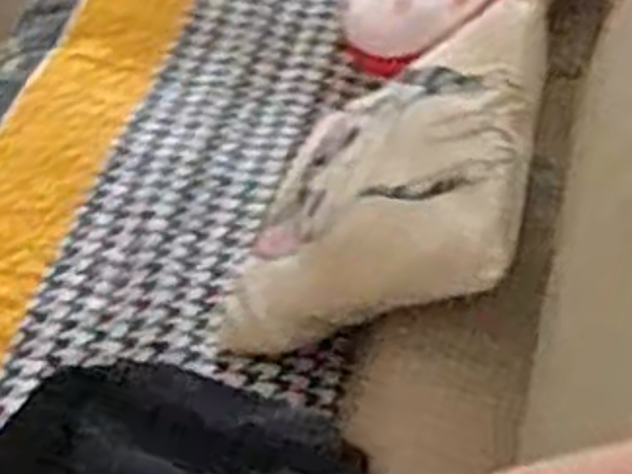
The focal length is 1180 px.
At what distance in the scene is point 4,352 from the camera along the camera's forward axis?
1.160 meters

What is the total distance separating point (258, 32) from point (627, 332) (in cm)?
73.3

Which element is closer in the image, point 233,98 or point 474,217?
point 474,217

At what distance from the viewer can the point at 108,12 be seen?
56.77 inches

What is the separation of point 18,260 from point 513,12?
1.851ft

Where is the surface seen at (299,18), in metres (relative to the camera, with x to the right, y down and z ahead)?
(-0.021, -0.272, 1.451)

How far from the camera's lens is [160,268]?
48.56 inches

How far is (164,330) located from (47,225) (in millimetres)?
183

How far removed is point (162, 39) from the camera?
1.428m

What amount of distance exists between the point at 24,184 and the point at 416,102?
450 millimetres

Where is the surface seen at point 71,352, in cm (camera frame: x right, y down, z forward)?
(-23.7, 11.0, 116.4)

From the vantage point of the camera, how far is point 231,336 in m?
1.190

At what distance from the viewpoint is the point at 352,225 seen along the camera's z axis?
1114mm

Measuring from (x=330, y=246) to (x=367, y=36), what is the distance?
0.360m

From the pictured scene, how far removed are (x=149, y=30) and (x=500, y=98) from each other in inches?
20.87

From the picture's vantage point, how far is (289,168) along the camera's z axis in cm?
132.1

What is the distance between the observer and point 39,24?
1.439m

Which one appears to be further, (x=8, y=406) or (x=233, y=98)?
(x=233, y=98)

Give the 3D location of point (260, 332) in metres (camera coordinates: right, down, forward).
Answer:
(-0.054, 0.093, 1.174)

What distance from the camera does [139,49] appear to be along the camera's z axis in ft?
4.652
